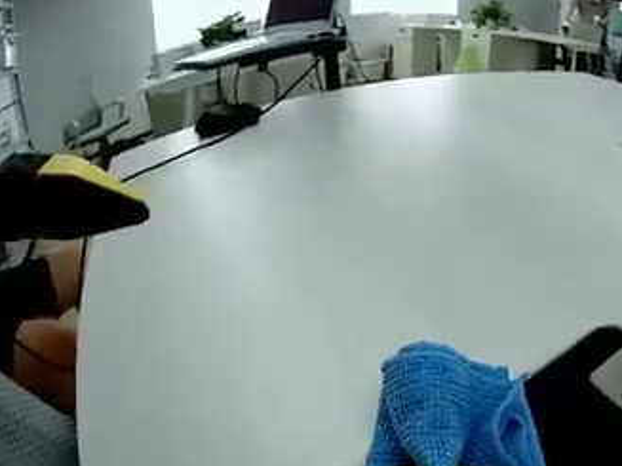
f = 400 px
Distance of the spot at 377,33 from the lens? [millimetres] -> 4568mm
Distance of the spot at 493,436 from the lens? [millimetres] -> 96mm
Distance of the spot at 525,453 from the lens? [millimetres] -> 97mm
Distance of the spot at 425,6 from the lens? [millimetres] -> 4517mm
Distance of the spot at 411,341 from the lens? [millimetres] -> 174mm
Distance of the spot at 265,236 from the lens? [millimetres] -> 280mm
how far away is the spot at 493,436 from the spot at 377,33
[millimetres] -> 5213mm
